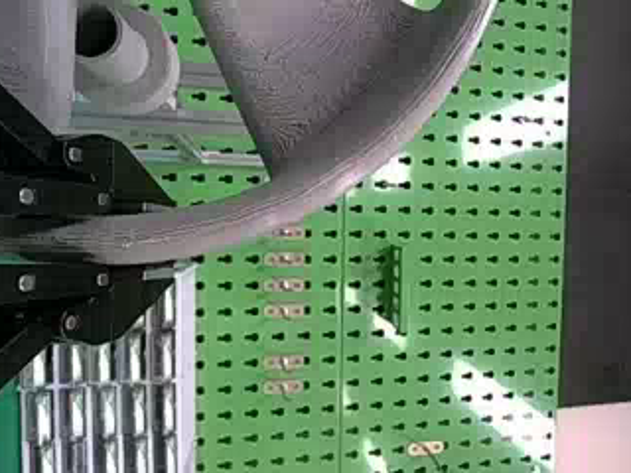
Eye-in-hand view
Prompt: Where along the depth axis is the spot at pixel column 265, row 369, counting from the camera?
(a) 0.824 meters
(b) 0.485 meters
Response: a

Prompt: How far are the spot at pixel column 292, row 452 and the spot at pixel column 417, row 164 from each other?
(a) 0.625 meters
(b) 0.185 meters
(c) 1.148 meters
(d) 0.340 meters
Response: a

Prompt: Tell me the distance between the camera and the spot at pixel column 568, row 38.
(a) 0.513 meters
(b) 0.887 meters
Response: b

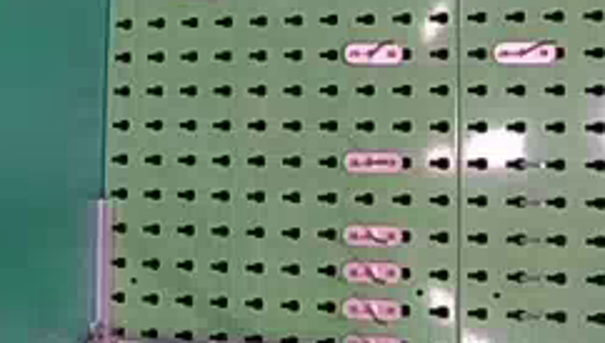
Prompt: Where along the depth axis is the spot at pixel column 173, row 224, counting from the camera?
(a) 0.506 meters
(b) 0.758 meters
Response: b

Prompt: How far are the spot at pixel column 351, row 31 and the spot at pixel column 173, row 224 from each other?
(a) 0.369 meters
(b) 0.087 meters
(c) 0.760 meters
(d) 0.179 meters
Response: a

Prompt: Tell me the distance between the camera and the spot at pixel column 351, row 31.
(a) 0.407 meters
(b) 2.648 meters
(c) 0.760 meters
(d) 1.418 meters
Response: c

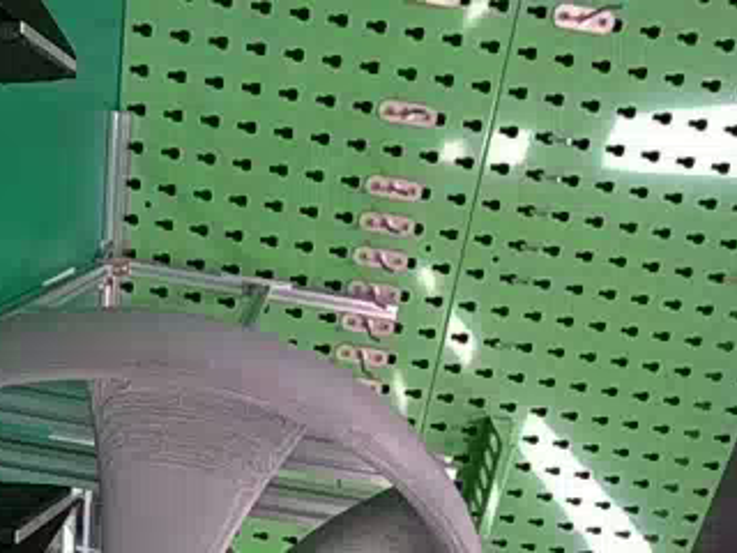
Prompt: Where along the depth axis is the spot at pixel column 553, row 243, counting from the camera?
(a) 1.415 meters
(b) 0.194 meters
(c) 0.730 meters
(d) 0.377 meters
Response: c

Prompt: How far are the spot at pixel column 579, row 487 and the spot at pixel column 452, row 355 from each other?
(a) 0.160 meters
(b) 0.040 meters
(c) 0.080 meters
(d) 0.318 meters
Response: d

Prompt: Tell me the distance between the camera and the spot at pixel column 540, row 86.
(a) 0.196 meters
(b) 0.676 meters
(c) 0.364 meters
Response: b

